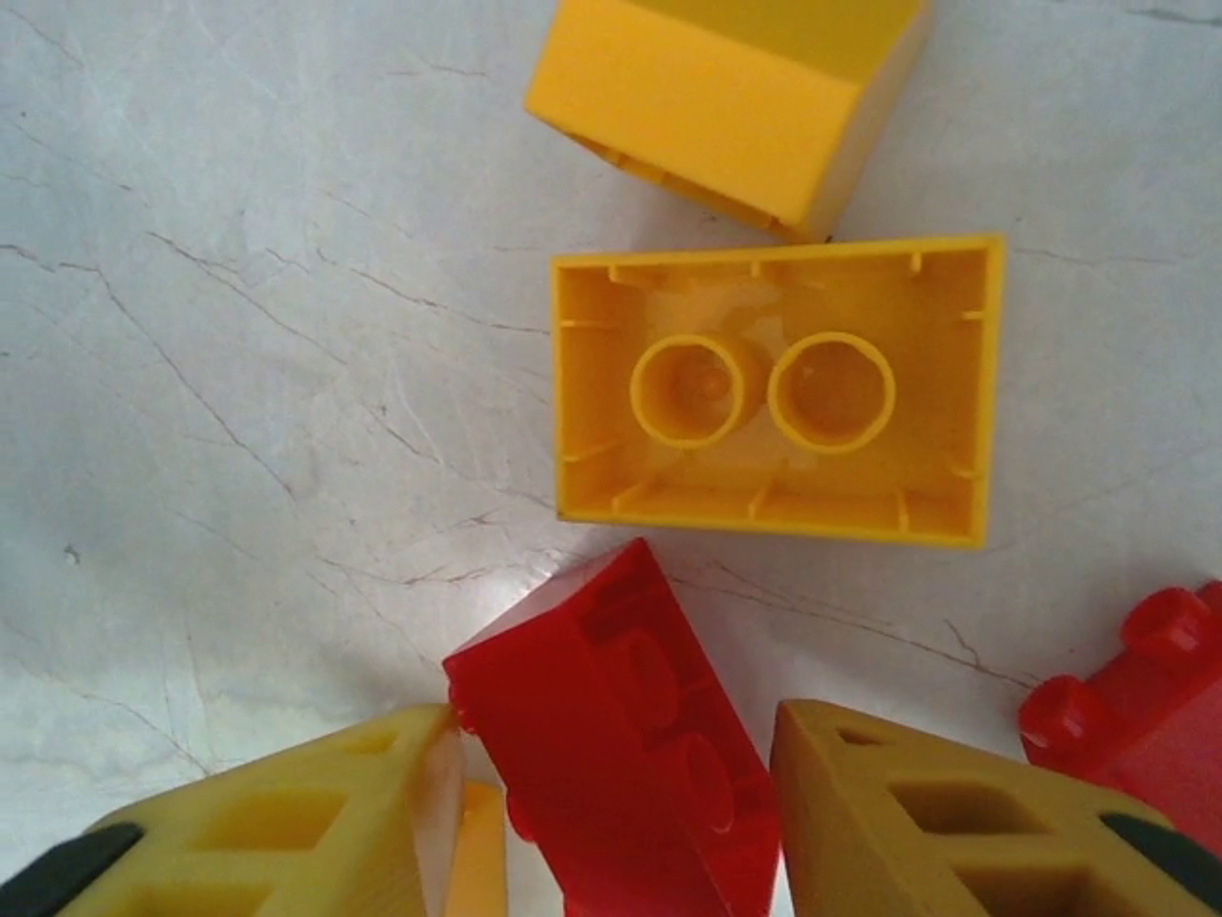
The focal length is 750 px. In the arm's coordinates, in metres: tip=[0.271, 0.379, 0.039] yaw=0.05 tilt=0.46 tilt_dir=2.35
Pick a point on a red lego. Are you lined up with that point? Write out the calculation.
Red lego: pixel (621, 736)
Spot straight below the gripper: (614, 744)
Error right in the picture ≈ 0.003 m
Error up in the picture ≈ 0.005 m
Picture right, in the arm's axes = (cos(yaw), sin(yaw)) = (cos(0.05), sin(0.05)) = (0.999, 0.050)
Picture up, in the arm's axes = (-sin(yaw), cos(yaw)) = (-0.050, 0.999)
Move = error right * picture right + error up * picture up = 0.003 * (0.999, 0.050) + 0.005 * (-0.050, 0.999) = (0.003, 0.005) m
New position = tip + move = (0.271, 0.379) + (0.003, 0.005) = (0.274, 0.384) m
Length of the move = sqrt(0.003^2 + 0.005^2) = 0.006 m
Lined up (within 0.02 m)? 0.006 < 0.02, so yes
